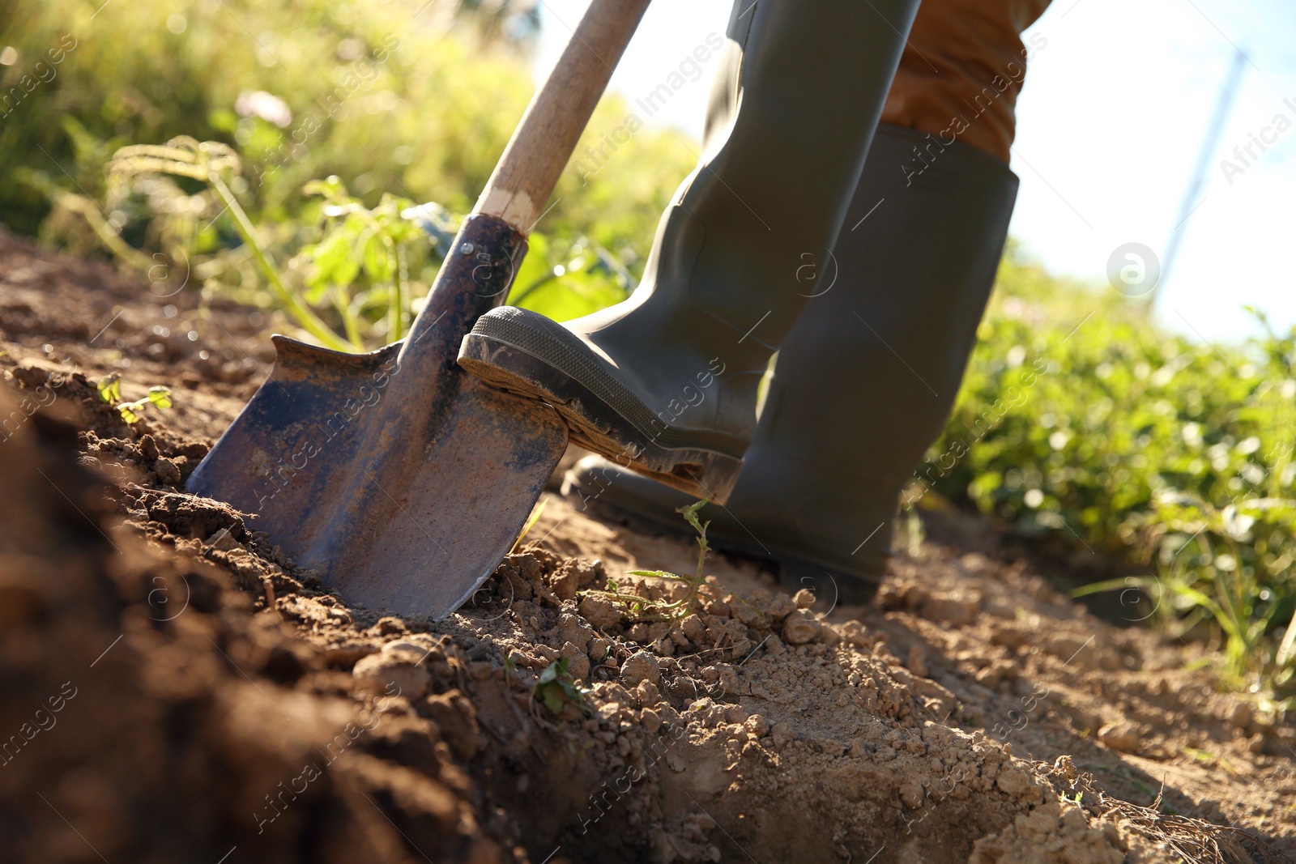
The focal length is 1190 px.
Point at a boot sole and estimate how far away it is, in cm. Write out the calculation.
Position in the image: (721, 540)
Edge pixels: (563, 491), (874, 595)
Apparent span = sqrt((874 - 563)**2 + (595 - 491)**2) = 328 px
Real span ~ 29.7 cm
Depth = focal length * real span / apparent span = 1190 * 29.7 / 328 = 107.8 cm
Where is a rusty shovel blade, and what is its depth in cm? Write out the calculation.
Position in the image: (394, 449)
Edge pixels: (297, 561), (522, 239)
Apparent span = sqrt((522 - 297)**2 + (561 - 239)**2) = 393 px
Real span ~ 27.8 cm
Depth = focal length * real span / apparent span = 1190 * 27.8 / 393 = 84.2 cm
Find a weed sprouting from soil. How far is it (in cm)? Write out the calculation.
Position in the image: (684, 580)
Edge pixels: (634, 617), (709, 522)
Apparent span = sqrt((709 - 634)**2 + (617 - 522)**2) = 121 px
Real span ~ 8.3 cm
Depth = focal length * real span / apparent span = 1190 * 8.3 / 121 = 81.6 cm
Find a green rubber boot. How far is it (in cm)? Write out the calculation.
Position in the image: (855, 375)
Edge pixels: (751, 553), (984, 153)
Apparent span = sqrt((984 - 751)**2 + (553 - 153)**2) = 463 px
Real span ~ 40.4 cm
Depth = focal length * real span / apparent span = 1190 * 40.4 / 463 = 103.8 cm
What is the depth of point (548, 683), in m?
0.67
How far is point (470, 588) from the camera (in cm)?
77.1
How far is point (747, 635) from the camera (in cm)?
82.9
